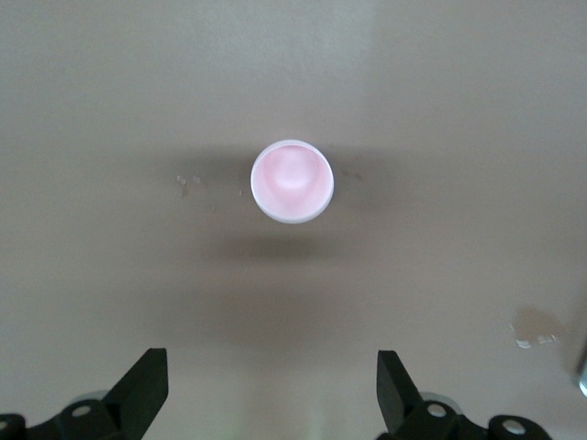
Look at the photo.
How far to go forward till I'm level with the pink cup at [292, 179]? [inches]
About 9.4 in, forward only.
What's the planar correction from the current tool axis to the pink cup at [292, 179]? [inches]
Move the gripper 0.2 in right and 3.6 in up.
